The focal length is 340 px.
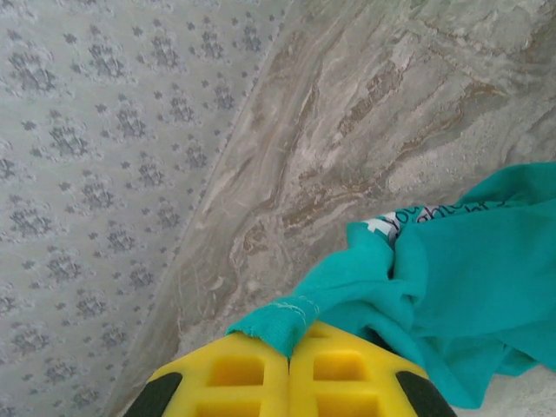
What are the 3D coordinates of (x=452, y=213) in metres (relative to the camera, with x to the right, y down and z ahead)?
(0.146, 0.004, 0.292)

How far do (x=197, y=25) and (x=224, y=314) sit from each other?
44.3 cm

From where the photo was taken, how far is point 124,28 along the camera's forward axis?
0.447 meters

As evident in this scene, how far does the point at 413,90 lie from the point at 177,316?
49.9cm

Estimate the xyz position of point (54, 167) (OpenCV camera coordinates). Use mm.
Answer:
(-297, -54, 439)

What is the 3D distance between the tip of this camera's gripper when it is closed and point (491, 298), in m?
0.252

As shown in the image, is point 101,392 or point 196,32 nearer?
point 196,32

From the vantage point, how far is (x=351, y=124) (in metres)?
0.484

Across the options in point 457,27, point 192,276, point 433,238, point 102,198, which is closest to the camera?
point 433,238

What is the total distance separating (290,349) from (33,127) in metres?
0.472

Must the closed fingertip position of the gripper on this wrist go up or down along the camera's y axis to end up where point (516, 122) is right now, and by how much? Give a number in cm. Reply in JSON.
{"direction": "up", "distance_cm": 13.1}

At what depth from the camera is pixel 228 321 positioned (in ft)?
1.675

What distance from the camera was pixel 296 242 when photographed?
1.582ft

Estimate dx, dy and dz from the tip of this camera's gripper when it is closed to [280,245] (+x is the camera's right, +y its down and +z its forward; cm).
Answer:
(-0.4, 1.8, 40.4)

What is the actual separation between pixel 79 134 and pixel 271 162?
27.2 centimetres

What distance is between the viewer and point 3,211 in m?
0.415

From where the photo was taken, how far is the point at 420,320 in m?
0.271

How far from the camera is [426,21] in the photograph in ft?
1.519

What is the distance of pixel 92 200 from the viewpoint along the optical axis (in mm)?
489

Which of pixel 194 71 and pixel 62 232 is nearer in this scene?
pixel 62 232

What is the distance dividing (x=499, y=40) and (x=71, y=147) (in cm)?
55.4

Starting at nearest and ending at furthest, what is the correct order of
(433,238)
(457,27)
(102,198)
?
(433,238), (457,27), (102,198)

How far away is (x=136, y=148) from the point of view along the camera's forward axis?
1.682ft

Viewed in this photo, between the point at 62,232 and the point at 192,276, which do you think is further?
the point at 192,276

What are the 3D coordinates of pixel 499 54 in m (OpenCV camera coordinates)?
(0.257, -0.184, 0.400)

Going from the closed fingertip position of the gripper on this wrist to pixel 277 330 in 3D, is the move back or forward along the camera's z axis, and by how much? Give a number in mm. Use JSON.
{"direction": "back", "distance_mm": 20}

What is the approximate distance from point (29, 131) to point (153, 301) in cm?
34.4
